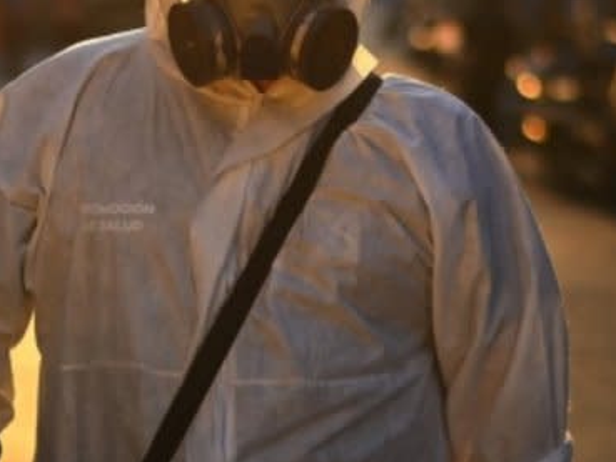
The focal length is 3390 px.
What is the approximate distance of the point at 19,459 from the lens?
11.3 m

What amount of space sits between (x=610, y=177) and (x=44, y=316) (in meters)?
22.3

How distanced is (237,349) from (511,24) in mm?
36261

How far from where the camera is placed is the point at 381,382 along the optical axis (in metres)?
3.56

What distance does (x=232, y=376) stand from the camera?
348cm

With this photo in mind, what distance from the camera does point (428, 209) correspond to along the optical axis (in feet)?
11.7

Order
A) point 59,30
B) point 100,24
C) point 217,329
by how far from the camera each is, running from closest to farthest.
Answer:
1. point 217,329
2. point 59,30
3. point 100,24

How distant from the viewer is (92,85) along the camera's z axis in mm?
3693

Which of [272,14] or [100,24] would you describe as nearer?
[272,14]

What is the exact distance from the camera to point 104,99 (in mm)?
3683

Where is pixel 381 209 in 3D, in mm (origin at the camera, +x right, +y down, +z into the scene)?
(77, -23, 3561)

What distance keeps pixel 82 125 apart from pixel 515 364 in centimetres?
53

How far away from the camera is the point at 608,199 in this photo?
26.3 meters

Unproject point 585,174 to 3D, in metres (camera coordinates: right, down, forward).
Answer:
(2.20, -0.45, 26.97)

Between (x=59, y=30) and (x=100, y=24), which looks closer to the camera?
(x=59, y=30)

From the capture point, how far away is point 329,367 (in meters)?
3.51

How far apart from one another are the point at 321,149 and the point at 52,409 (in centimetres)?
41

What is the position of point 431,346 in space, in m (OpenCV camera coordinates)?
(0.13, 0.12, 3.66)

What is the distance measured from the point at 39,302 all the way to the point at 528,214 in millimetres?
540

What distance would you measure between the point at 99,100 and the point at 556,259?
53.8 ft

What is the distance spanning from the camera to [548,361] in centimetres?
361

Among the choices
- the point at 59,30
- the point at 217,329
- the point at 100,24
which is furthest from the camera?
the point at 100,24
